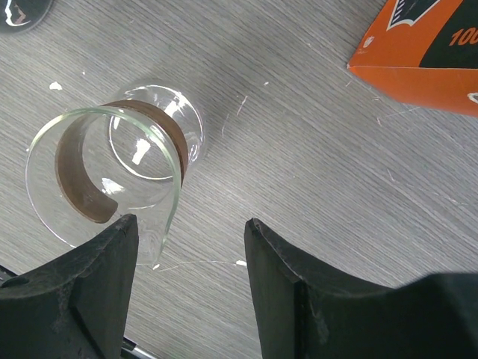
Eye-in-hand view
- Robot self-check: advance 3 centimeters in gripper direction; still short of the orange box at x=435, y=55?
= Yes.
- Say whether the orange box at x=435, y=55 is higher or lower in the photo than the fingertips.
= Higher.
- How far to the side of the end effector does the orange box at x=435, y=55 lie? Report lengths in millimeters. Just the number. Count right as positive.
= 115
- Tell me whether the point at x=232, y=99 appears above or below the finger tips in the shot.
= Above.
